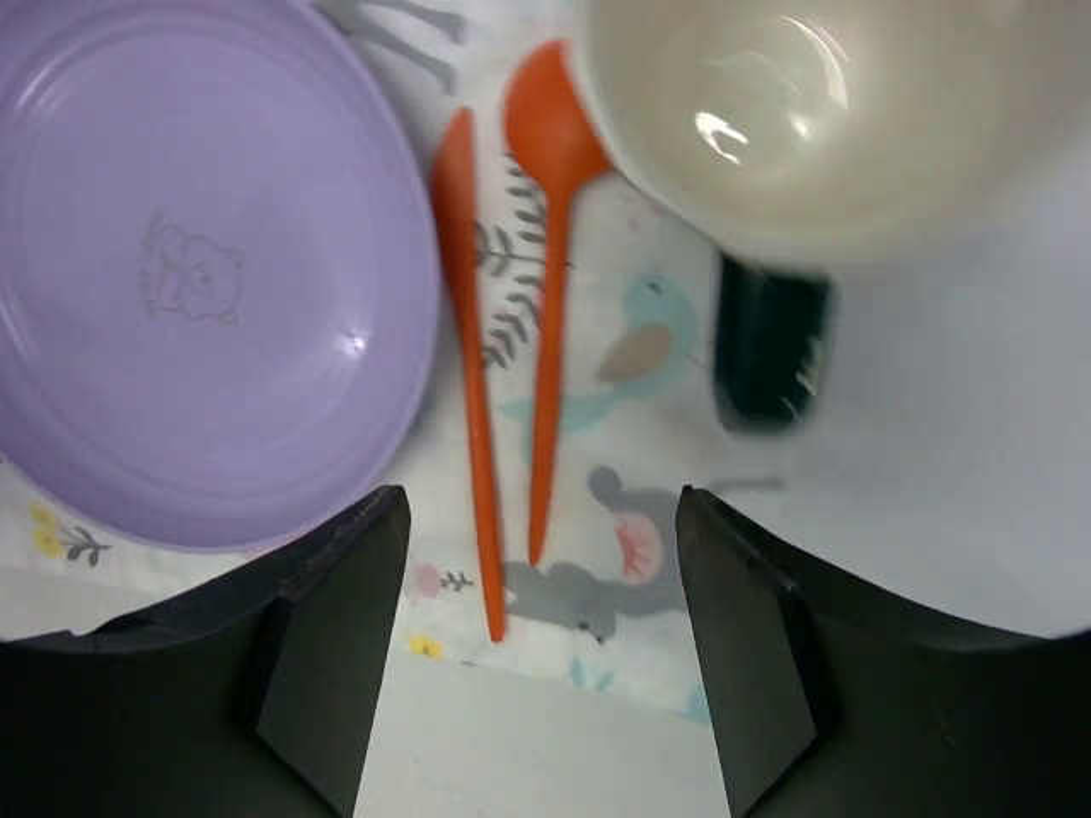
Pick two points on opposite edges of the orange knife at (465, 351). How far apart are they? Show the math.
Real size ≈ 17.0 cm
Edge pixels: (449, 124), (484, 607)
Size in the image = √((484 - 449)² + (607 - 124)²) = 484 px
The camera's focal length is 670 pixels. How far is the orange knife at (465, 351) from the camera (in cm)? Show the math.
Distance from the camera = focal length · real size / size in the image = 670 · 17.0 / 484 = 23.5 cm
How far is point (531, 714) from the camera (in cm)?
26.8
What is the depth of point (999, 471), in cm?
21.4
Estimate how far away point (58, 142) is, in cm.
23.2
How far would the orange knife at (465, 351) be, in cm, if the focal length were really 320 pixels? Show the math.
Distance from the camera = focal length · real size / size in the image = 320 · 17.0 / 484 = 11.2 cm
